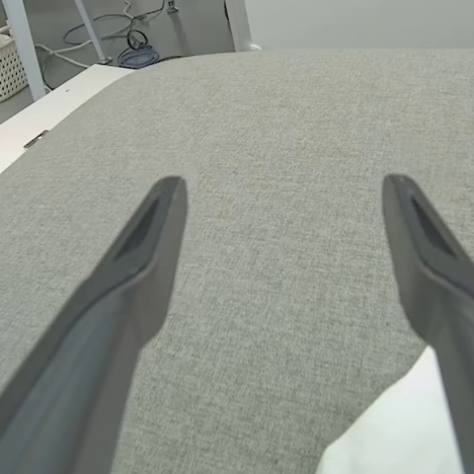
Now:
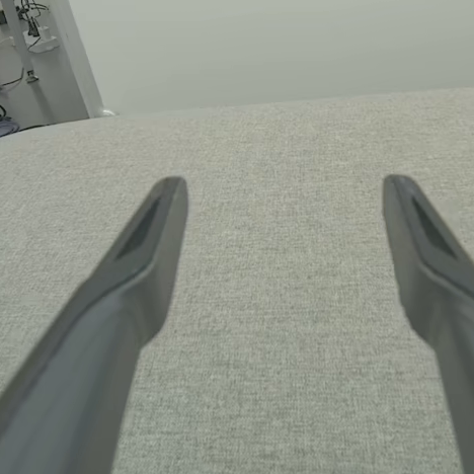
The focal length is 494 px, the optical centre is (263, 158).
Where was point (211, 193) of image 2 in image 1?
[417, 153]
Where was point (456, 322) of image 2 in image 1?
on the gripper
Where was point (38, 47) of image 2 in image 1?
out of view
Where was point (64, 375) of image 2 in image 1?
on the gripper
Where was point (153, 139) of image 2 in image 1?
[334, 79]
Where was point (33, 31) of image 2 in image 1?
out of view
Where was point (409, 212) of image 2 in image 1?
on the gripper
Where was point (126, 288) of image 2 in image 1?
on the gripper
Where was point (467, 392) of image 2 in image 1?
on the gripper
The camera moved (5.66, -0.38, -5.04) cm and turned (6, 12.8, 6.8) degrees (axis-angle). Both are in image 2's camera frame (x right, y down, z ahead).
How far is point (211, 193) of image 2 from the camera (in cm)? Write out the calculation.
Match in image 1: (417, 153)
Lens distortion: small
Corrected for the turn = (417, 153) rotated by (-6, -12.8, -6.8) degrees = (304, 193)
Shift in x = 304 − 211 = 93 px
Pixels from centre = 304 − 263 = 41 px
Depth = (focal length × move right − pixels from centre × move ahead) / shift = (494 × 5.66 − 41 × (-5.04)) / 93 = (2796.04 − (-206.64)) / 93 = 3002.68 / 93 = 32.3 cm
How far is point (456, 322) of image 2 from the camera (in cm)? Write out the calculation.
Match in image 1: it moves with the camera, so can't triangulate
Estimated depth ≈ 7.3 cm
